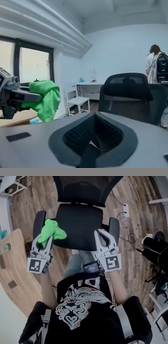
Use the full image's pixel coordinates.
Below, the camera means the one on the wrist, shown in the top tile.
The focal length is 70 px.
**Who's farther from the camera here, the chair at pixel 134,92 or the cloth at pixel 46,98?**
the chair

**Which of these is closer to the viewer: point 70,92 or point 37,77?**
point 37,77

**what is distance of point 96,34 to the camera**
2.396m

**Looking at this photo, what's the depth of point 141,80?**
0.395m

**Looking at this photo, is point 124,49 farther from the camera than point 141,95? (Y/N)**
Y

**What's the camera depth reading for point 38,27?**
1.132m

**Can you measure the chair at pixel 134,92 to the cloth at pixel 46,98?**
0.526m

